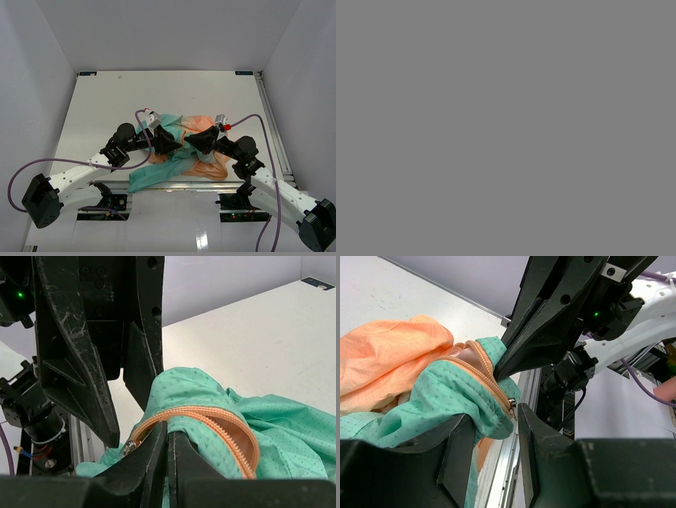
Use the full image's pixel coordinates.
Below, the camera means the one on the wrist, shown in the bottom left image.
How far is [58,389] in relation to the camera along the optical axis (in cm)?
19.9

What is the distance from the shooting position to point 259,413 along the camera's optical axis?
0.418 m

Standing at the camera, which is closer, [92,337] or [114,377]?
[92,337]

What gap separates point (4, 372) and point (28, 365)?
3.7 centimetres

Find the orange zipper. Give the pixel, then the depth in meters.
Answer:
(238, 431), 0.159 meters

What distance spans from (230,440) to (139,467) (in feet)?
0.225

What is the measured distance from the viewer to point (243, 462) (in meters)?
0.139

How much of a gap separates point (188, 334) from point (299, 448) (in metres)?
0.475

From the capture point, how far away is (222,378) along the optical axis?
1.875 feet

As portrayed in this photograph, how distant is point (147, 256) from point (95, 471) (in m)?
0.343

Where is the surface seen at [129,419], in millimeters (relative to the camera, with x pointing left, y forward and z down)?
(72, 539, 72)

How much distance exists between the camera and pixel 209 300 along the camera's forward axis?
0.846 meters

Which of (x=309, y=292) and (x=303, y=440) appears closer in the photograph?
(x=303, y=440)

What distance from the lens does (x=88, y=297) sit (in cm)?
19.4

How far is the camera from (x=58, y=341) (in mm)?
189

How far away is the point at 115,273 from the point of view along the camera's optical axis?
19.7cm

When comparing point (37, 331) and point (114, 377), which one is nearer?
point (37, 331)

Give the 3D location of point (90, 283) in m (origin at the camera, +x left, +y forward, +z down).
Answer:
(0.051, 0.192, -0.065)
